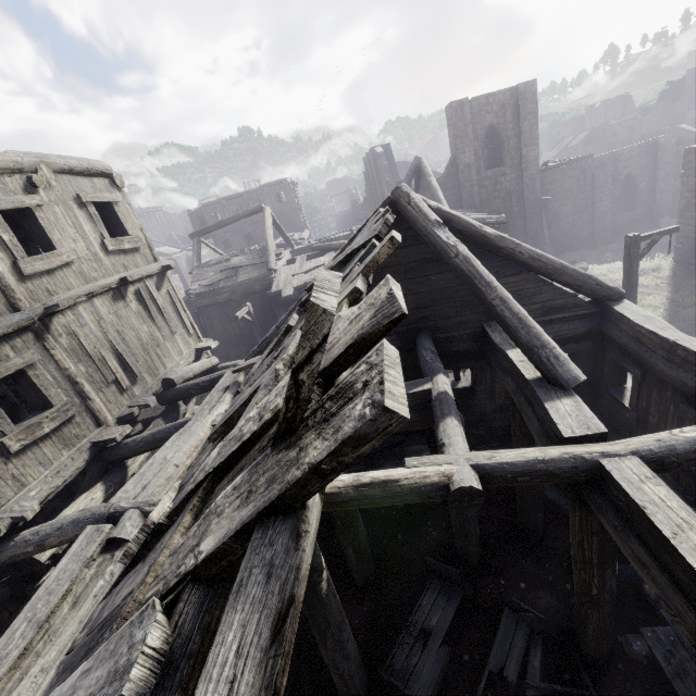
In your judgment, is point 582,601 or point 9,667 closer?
point 9,667

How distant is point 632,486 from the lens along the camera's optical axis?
140 inches

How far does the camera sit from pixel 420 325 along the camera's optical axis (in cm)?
822

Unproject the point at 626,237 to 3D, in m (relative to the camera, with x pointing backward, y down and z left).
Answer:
(-10.92, -3.46, -8.75)

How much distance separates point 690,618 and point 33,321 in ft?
33.2

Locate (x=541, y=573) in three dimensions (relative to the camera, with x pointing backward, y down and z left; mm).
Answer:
(-7715, 5003, -4279)

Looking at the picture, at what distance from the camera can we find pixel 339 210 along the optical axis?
6028 cm

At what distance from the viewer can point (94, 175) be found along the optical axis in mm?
9102

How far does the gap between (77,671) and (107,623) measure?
16.7 inches

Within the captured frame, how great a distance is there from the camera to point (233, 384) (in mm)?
7980

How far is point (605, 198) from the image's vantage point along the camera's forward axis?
26.8 m

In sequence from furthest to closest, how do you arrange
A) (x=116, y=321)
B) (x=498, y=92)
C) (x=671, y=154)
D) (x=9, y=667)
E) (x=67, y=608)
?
(x=671, y=154), (x=498, y=92), (x=116, y=321), (x=67, y=608), (x=9, y=667)

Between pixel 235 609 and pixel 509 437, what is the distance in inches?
404

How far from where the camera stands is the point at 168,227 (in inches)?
2992

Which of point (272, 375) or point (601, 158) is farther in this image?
point (601, 158)

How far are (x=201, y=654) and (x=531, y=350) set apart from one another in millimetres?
5393

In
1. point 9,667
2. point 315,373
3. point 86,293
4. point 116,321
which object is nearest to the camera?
point 315,373

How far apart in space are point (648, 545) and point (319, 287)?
13.8 feet

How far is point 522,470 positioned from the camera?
4.11m

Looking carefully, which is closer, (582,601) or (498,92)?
(582,601)

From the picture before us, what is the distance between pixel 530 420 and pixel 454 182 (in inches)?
993

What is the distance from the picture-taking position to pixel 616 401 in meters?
7.98

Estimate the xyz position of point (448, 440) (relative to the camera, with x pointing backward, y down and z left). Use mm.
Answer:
(-4672, 1248, -1350)
